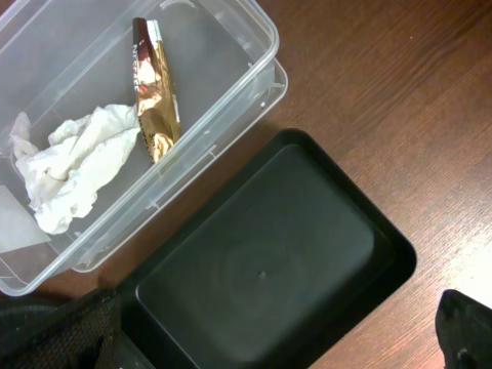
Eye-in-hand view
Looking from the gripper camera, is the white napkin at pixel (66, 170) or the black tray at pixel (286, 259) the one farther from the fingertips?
the white napkin
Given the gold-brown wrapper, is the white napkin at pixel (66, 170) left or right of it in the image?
left
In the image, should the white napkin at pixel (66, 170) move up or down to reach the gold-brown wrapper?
up
